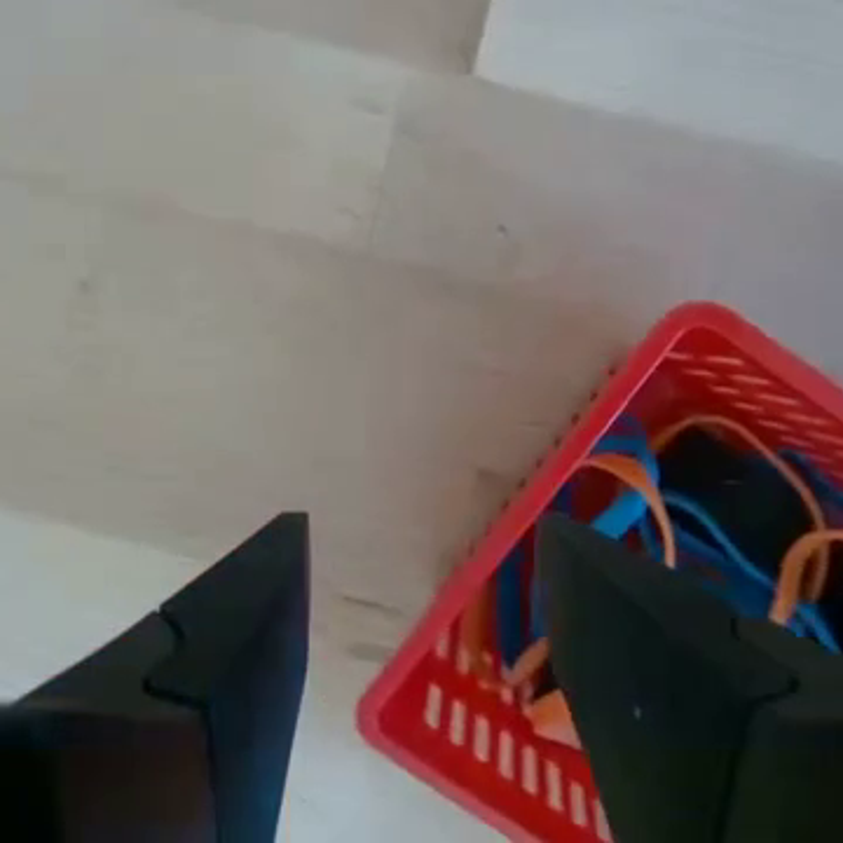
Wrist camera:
how do i move the hand so it points straight at the red basket at (717, 340), left/right and up/down
I need it in centimeters.
5.5 centimeters right, then 2.0 centimeters up

What is the depth gap between the gripper fingertips and the red basket at (717, 340), along the approach direction only (centimeters)?
4.1 centimeters

